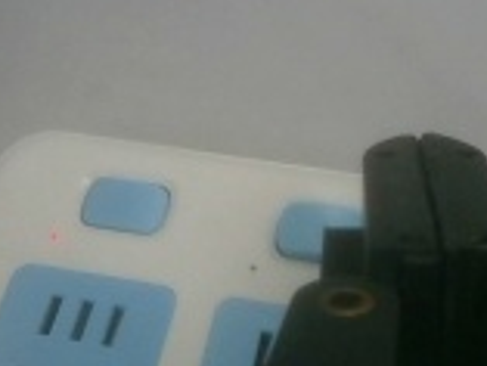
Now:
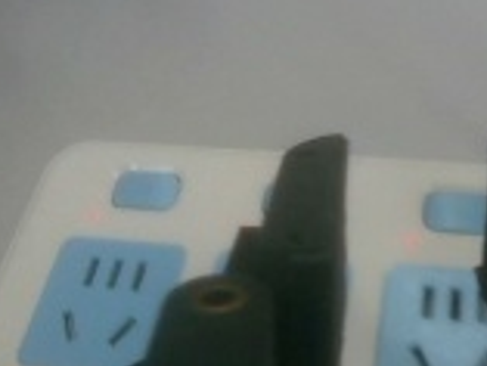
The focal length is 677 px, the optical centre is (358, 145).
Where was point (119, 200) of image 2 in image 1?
[90, 216]
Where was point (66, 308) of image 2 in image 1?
[16, 365]
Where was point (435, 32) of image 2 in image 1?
[482, 9]
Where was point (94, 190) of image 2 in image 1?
[59, 200]
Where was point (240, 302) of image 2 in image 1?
on the gripper
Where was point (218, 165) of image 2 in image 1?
[220, 178]
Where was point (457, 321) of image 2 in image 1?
out of view
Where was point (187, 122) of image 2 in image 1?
[177, 101]
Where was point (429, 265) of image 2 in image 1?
out of view
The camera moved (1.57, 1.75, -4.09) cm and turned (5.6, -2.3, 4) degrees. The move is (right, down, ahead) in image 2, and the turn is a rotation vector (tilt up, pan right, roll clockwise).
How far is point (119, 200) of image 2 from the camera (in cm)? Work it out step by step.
Match in image 1: (90, 216)
Lens distortion: small
Without the rotation = (90, 216) rotated by (-5.6, 2.3, -4) degrees = (125, 300)
Disparity in y = 300 - 200 = 100 px
Pixels from centre = 300 - 145 = 155 px
Depth = (focal length · move down - pixels from centre · move ahead) / disparity = (677 · 1.75 - 155 · (-4.09)) / 100 = (1184.75 - (-633.95)) / 100 = 1818.7 / 100 = 18.2 cm
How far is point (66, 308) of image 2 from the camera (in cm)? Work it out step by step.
Match in image 1: (16, 365)
Lens distortion: small
Without the rotation = (16, 365) rotated by (-5.6, 2.3, -4) degrees = (56, 459)
Disparity in y = 459 - 308 = 151 px
Pixels from centre = 459 - 145 = 314 px
Depth = (focal length · move down - pixels from centre · move ahead) / disparity = (677 · 1.75 - 314 · (-4.09)) / 151 = (1184.75 - (-1284.26)) / 151 = 2469.01 / 151 = 16.4 cm
